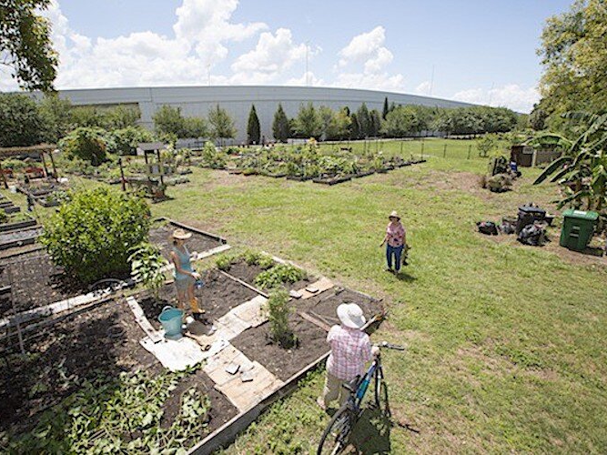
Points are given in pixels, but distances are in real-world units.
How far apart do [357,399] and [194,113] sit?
51.8 metres

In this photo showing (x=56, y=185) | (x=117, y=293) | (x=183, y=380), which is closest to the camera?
(x=183, y=380)

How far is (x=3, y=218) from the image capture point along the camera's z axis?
34.7ft

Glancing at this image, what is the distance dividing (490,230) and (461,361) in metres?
6.64

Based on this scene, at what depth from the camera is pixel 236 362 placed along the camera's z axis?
4627mm

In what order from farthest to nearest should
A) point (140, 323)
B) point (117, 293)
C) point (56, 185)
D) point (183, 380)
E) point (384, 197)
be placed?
point (56, 185) → point (384, 197) → point (117, 293) → point (140, 323) → point (183, 380)

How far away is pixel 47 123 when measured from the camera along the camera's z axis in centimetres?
3133

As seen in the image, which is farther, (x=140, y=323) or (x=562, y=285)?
(x=562, y=285)

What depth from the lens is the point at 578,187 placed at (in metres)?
11.0

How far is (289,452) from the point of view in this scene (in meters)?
3.50

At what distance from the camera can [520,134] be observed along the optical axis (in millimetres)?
35149

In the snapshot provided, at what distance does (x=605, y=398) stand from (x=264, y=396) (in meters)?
4.36

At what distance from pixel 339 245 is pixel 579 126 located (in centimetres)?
1344

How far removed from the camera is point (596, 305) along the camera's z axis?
6472mm

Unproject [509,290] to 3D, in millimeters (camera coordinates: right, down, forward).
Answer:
(4249, 1310, 6959)

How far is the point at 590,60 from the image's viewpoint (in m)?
14.4

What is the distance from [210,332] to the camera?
17.2 ft

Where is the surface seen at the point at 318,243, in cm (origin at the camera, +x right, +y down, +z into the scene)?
(42, 44, 924)

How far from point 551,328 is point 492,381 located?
2.04 meters

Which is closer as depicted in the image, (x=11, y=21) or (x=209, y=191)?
(x=11, y=21)

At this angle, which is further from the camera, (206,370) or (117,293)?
(117,293)

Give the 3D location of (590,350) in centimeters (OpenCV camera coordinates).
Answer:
(441, 190, 522)

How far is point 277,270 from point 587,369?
17.5 ft
